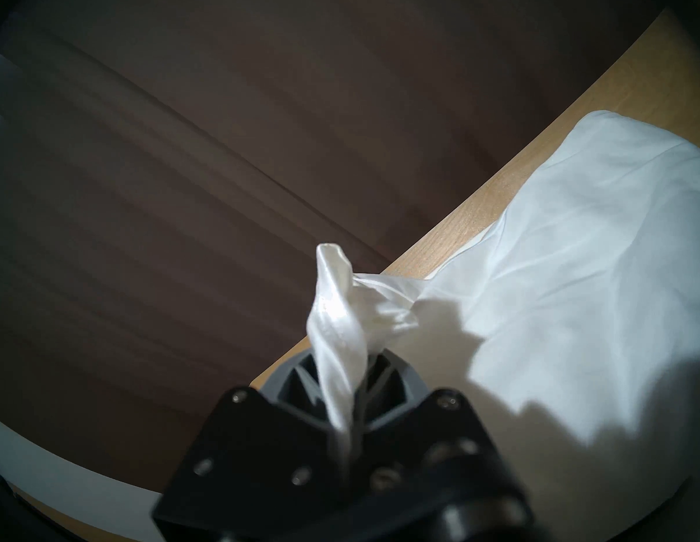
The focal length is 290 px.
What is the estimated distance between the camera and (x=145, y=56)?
539mm

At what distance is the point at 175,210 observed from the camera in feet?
2.687

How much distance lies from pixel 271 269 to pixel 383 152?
0.543 metres

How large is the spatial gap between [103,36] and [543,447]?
1.033 metres

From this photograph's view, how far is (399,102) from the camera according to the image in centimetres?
66.9

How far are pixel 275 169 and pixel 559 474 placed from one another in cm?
81.7

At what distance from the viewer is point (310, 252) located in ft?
3.142

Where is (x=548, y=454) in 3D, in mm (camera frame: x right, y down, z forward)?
(105, 97, 129)

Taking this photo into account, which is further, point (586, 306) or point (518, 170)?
point (518, 170)

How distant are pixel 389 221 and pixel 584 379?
799 millimetres

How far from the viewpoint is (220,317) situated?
1131 mm

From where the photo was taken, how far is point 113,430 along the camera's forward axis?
4.587 ft

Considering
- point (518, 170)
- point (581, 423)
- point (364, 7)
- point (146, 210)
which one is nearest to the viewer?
point (581, 423)

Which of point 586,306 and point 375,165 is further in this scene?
point 375,165

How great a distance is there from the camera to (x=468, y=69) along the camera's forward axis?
61.8 cm

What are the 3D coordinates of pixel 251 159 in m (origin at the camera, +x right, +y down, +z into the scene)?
(-0.269, -0.304, 0.741)

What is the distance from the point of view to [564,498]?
109 mm
